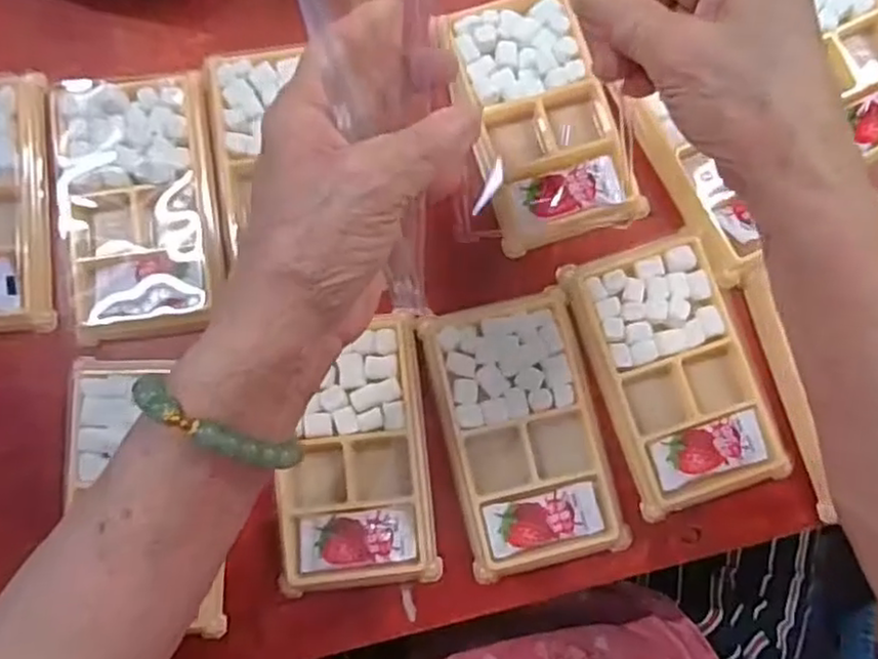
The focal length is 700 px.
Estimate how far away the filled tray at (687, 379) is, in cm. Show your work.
Opposite edges: (630, 249), (719, 497)
True size ≈ 13.7 cm
Size in pixels = sqrt((719 - 630)^2 + (497 - 249)^2) = 263 px
Distance from the camera = focal length * true size / size in pixels = 700 * 13.7 / 263 = 36.5 cm
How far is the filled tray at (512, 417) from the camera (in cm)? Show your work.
Opposite edges: (491, 303), (556, 564)
True size ≈ 13.7 cm
Size in pixels = sqrt((556 - 491)^2 + (564 - 303)^2) = 269 px
Distance from the camera = focal length * true size / size in pixels = 700 * 13.7 / 269 = 35.7 cm
